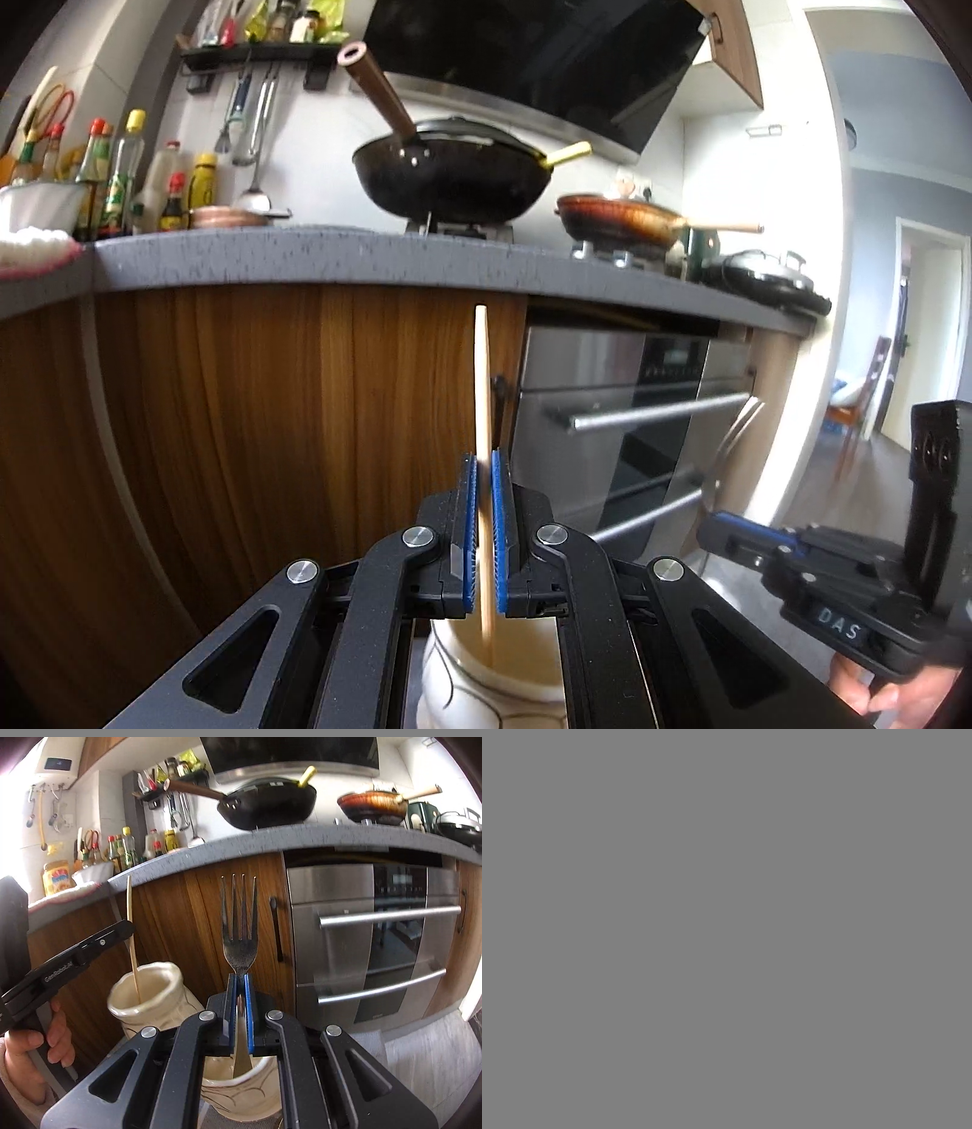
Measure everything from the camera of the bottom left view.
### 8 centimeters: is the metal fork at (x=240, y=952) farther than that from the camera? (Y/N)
Y

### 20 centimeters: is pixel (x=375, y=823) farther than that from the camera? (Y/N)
Y

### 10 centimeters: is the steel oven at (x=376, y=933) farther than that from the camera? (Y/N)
Y

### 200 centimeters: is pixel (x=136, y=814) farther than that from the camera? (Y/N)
N

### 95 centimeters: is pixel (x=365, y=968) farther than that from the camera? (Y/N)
N

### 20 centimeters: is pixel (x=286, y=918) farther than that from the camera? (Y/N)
Y

